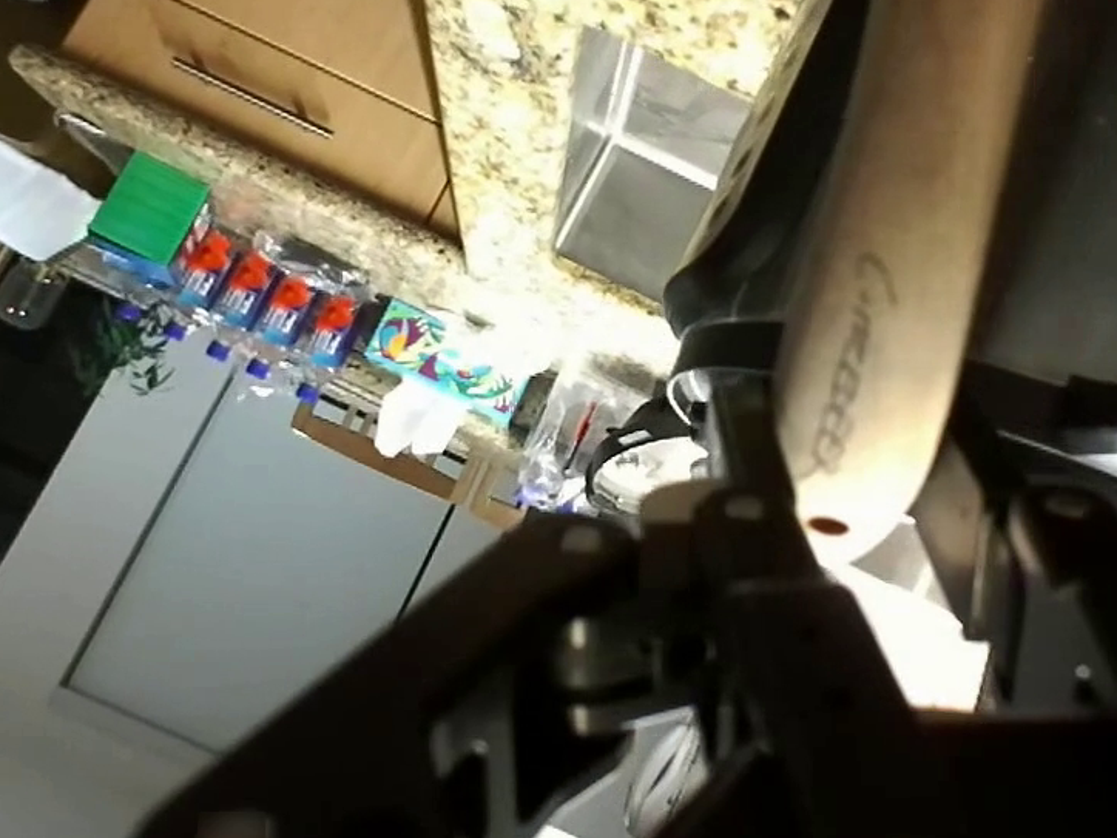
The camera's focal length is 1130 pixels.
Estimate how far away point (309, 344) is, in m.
1.671
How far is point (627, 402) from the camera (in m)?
1.562
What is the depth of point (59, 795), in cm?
458.9
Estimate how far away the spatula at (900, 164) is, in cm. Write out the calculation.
Real size: about 2.2 cm
Edges: (835, 149), (1000, 188)
Apparent size = sqrt((1000 - 835)^2 + (188 - 149)^2) = 170 px
Distance from the camera = focal length * real size / apparent size = 1130 * 2.2 / 170 = 14.6 cm
